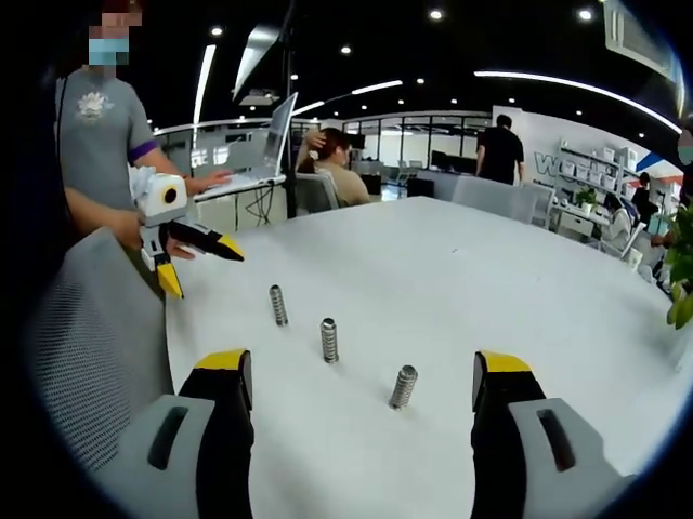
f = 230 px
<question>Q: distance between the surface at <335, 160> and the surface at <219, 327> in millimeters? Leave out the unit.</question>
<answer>1131</answer>
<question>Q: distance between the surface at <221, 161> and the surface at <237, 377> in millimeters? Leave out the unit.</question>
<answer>5775</answer>
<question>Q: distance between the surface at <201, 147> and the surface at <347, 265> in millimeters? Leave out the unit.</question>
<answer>5674</answer>
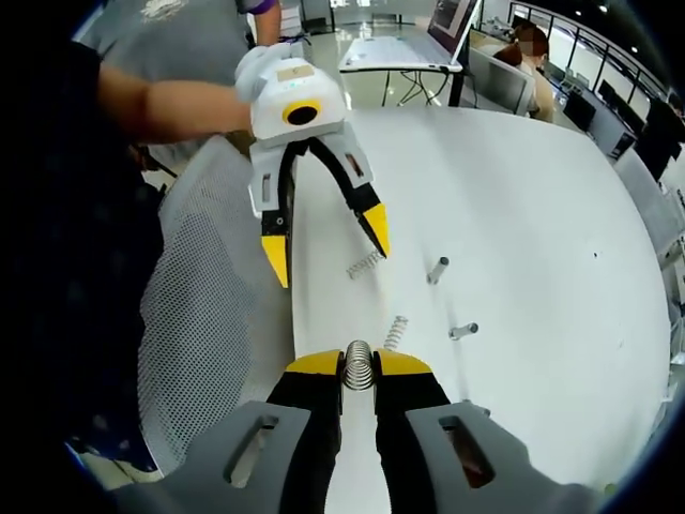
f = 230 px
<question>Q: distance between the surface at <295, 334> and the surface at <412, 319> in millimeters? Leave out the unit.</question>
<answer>147</answer>
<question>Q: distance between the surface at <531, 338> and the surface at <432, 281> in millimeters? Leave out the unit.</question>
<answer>179</answer>
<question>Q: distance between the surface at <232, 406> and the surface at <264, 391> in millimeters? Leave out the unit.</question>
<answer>51</answer>
